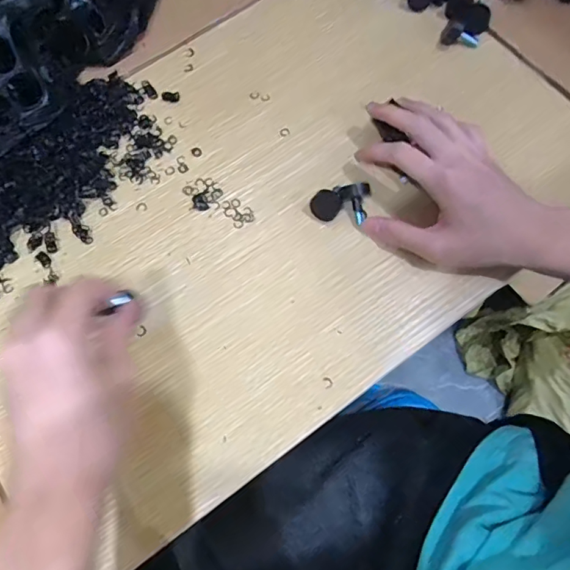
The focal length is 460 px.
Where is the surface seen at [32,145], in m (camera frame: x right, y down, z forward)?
(-0.210, -0.116, 0.385)

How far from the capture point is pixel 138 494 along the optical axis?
1.074 feet

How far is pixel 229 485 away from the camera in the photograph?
329 millimetres

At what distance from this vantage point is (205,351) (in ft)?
1.180

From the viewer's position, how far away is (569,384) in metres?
0.969

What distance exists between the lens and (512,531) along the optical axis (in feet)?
1.204

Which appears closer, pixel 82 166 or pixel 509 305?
pixel 82 166

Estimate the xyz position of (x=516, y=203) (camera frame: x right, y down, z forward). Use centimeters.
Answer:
(17.2, -6.0, 34.3)

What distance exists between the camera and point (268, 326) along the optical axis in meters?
0.364

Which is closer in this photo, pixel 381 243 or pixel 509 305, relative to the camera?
pixel 381 243

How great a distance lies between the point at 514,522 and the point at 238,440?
234 millimetres

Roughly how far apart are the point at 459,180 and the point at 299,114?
0.166m

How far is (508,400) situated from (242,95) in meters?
0.959

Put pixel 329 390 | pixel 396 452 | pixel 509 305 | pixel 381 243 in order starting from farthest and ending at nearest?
pixel 509 305, pixel 396 452, pixel 381 243, pixel 329 390

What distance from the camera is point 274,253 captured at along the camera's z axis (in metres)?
0.385

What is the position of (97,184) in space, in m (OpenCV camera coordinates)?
(-0.165, -0.088, 0.406)

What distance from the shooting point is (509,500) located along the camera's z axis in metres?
0.387

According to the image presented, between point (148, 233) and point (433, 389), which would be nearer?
point (148, 233)

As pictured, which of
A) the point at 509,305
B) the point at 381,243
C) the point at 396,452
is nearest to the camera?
the point at 381,243

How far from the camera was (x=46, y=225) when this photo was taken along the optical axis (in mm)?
396

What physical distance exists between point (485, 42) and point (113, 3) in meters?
0.358

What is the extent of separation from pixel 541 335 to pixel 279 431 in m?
0.863

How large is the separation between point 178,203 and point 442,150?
0.221 m
